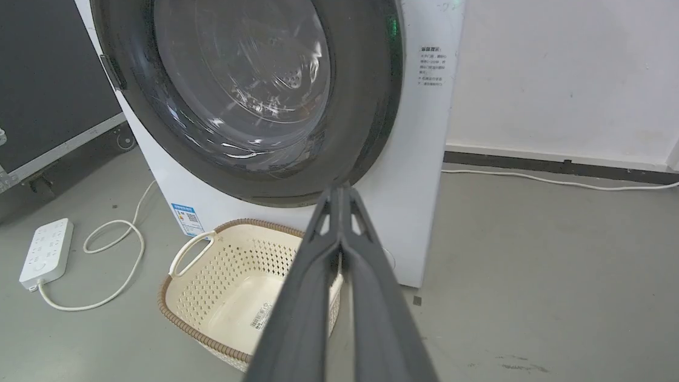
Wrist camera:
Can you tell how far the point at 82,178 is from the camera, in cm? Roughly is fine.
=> About 113 centimetres.
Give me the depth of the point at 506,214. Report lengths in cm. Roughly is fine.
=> About 82 centimetres.
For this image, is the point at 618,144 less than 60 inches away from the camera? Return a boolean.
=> True
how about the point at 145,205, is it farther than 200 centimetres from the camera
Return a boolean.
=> False
